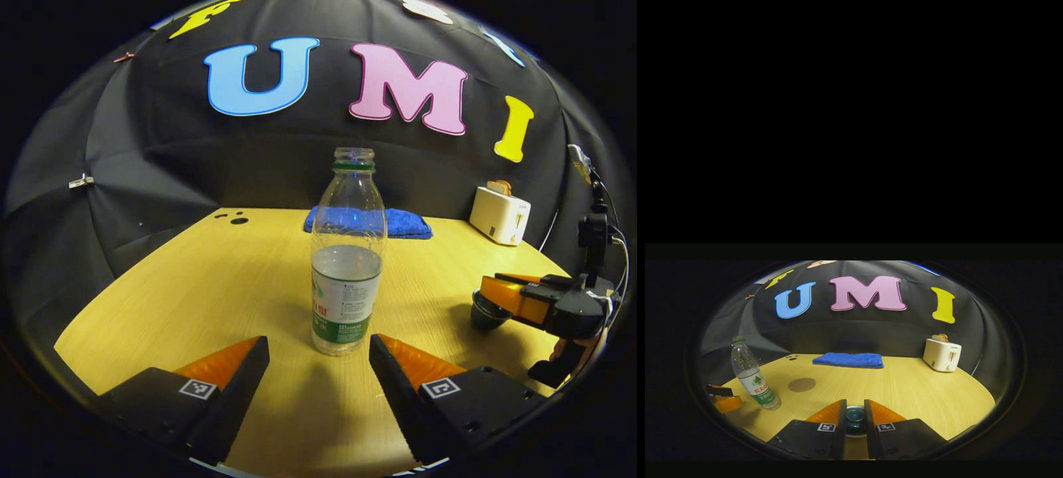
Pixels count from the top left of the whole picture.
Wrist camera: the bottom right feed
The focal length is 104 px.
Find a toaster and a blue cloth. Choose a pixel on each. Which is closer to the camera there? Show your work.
Toaster: pixel (941, 354), depth ≈ 34.9 cm
Blue cloth: pixel (848, 360), depth ≈ 54.6 cm
Compare the depths: 34.9 < 54.6
Closer: toaster
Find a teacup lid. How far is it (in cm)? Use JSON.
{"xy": [855, 415], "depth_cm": 10.9}
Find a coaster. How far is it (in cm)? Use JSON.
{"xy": [802, 385], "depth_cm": 33.3}
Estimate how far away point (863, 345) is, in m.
0.602
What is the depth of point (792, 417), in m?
0.185
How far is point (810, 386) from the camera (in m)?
0.328
